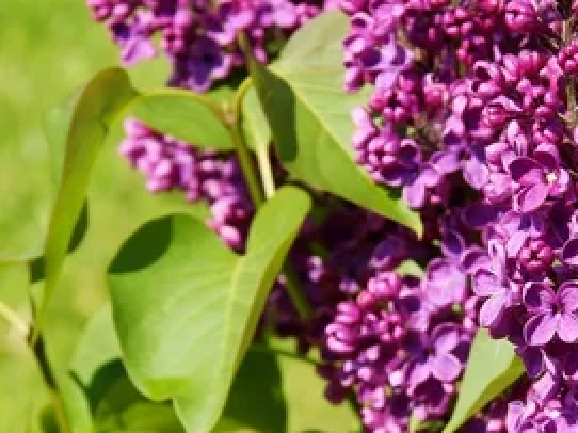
Given the green leaf seen at (79, 167) and the surface at (540, 237), return the one farther from the camera.
A: the surface at (540, 237)
B: the green leaf seen at (79, 167)

B: the green leaf seen at (79, 167)

Given the surface at (374, 5) and the surface at (568, 389), return the one farther from the camera.
A: the surface at (374, 5)
B: the surface at (568, 389)

A: the surface at (374, 5)

how far apart the heart-shaped leaf seen at (197, 303) and the green leaf seen at (79, 167)
A: 9.4 centimeters
B: 4.5 centimeters
C: 2.1 centimeters

B: 4.5 centimeters

